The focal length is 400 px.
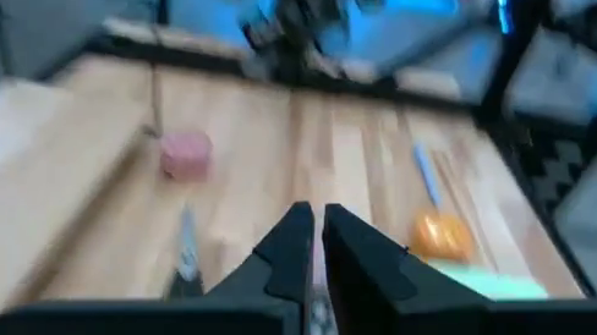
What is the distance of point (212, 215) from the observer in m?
0.467

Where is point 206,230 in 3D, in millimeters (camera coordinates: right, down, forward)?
(-105, 71, 447)

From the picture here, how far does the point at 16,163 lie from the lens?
0.421 m

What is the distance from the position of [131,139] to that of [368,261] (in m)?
0.478

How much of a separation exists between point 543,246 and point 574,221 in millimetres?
2017

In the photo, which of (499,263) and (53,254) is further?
(499,263)

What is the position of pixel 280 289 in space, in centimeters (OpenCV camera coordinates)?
(-0.3, 1.9, 6.2)

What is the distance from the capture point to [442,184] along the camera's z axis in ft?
1.942

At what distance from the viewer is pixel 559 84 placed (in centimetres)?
355.7

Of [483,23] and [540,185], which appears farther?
[540,185]

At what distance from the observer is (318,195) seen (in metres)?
0.529

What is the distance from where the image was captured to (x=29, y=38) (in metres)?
2.506

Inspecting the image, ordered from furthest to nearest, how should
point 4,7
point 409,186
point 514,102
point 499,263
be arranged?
point 4,7
point 514,102
point 409,186
point 499,263

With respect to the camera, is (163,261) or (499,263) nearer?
(163,261)

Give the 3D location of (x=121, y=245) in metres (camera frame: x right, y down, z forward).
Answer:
(-0.186, 0.081, 0.410)

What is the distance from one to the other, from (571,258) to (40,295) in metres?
0.593

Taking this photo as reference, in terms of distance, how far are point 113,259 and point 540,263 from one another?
492mm

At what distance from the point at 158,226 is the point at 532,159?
72.8 centimetres

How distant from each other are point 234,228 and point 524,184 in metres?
0.461

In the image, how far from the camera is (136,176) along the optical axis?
19.72 inches

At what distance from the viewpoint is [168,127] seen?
1.974ft

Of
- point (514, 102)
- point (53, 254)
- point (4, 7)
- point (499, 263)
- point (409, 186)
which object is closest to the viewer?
point (53, 254)

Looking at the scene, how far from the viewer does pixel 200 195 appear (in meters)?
0.493
